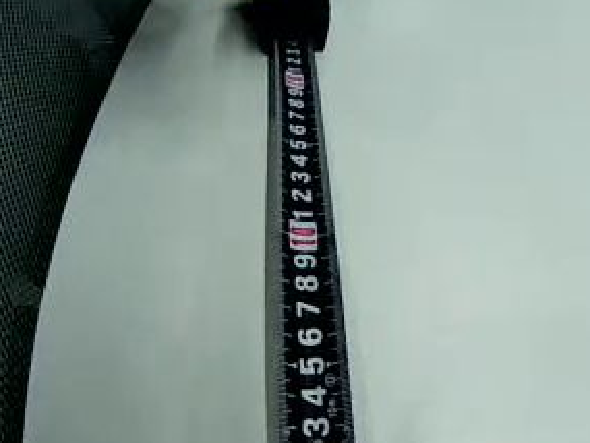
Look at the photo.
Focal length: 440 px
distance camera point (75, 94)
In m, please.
Approximately 0.256 meters.
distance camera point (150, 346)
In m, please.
Approximately 0.155 meters.
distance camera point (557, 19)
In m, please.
Approximately 0.282 meters.
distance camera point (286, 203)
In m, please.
Approximately 0.169 meters.
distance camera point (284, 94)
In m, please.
Approximately 0.210 meters.
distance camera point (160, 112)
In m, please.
Approximately 0.233 meters.
